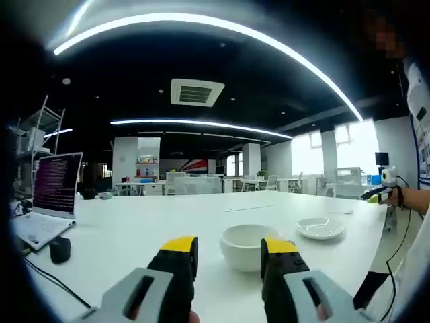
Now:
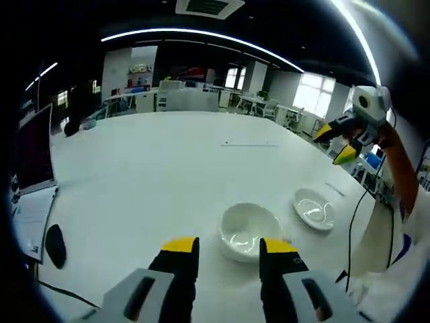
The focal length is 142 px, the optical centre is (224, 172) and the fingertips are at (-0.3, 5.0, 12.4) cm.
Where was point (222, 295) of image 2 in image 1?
[227, 302]
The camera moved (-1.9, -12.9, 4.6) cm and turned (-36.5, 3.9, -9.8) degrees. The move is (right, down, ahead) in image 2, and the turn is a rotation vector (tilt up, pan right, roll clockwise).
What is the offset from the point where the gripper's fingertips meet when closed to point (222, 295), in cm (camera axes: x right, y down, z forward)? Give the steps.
In image 1: (227, 302)
Lens distortion: too large to triangulate
Estimated depth ~ 15.4 cm
Right of the camera ~ -0.2 cm
Down from the camera ~ 18.3 cm
From the fingertips = (right, down, depth) - fingertips = (-0.2, 18.3, 15.4) - (-0.3, 5.0, 12.4) = (0.1, 13.3, 3.0) cm
Between the fingers? no
